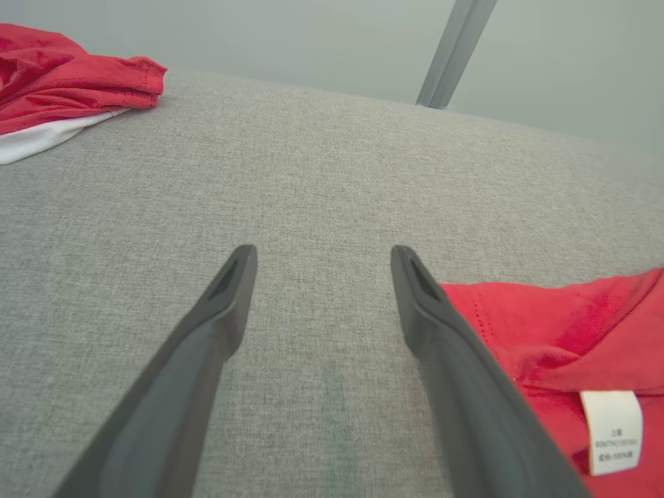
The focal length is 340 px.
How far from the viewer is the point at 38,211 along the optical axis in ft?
0.566

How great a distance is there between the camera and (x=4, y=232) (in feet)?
0.529

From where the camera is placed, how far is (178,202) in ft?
0.641

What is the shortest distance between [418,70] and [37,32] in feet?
1.900

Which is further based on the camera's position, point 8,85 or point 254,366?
point 8,85

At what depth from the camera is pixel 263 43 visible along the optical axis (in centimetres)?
56.1

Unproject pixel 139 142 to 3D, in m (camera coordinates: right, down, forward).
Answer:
(-0.135, -0.075, 0.225)

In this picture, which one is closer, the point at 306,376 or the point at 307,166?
the point at 306,376

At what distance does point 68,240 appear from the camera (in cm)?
16.5

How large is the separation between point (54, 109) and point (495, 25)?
2.237 ft

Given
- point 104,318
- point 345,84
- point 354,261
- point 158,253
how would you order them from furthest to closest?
point 345,84, point 354,261, point 158,253, point 104,318

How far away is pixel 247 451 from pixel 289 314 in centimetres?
6.0

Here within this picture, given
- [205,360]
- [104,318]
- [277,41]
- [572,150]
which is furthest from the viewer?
[277,41]

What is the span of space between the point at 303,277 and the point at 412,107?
27.0 cm

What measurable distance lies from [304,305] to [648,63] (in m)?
0.910

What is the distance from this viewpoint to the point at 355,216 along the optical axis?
21.6 cm

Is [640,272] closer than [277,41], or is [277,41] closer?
[640,272]

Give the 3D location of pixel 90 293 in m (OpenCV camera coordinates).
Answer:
(-0.113, 0.021, 0.150)

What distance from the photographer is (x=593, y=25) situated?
1.973ft

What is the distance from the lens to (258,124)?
0.267 meters

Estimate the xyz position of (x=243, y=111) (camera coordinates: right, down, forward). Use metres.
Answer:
(-0.075, -0.116, 0.277)

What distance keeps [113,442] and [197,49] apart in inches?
25.86

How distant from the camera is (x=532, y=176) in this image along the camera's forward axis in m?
0.299
